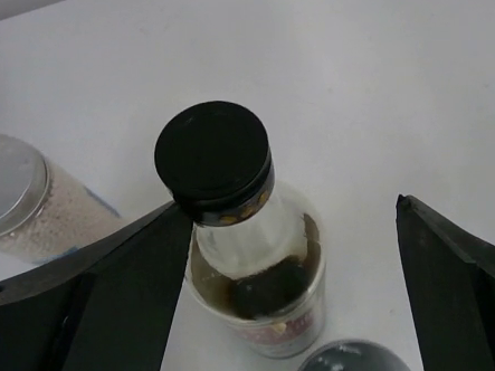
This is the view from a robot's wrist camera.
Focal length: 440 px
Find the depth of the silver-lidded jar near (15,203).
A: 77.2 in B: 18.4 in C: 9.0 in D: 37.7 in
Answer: C
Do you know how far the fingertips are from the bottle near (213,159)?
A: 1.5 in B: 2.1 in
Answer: A
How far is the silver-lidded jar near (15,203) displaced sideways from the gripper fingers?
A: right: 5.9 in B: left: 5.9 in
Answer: B
